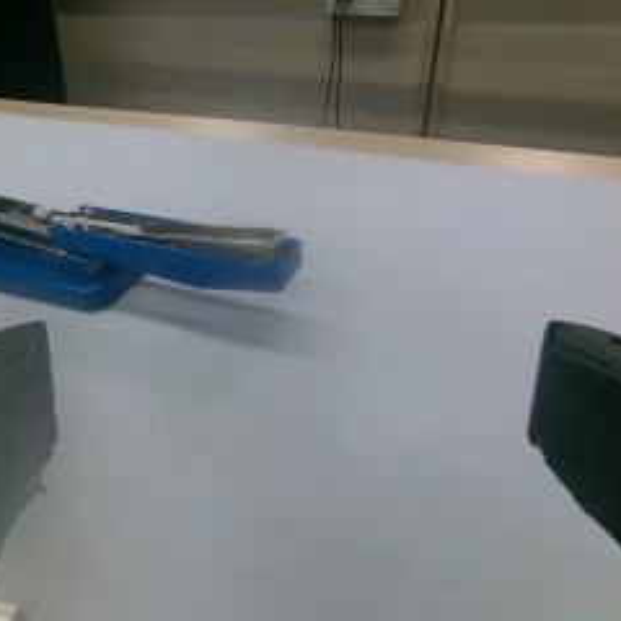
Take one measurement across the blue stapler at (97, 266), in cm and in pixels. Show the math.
Actual span ≈ 4.5 cm
Edge pixels: (90, 308), (107, 211)
Span in the image = √((107 − 90)² + (308 − 211)²) = 98 px
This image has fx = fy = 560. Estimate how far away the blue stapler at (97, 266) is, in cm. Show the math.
Depth = focal length × actual span / span in the image = 560 × 4.5 / 98 = 25.7 cm
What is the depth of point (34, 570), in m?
0.155
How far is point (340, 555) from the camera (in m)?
0.154
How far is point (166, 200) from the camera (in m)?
0.343
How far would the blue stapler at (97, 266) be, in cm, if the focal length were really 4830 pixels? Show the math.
Depth = focal length × actual span / span in the image = 4830 × 4.5 / 98 = 221.8 cm
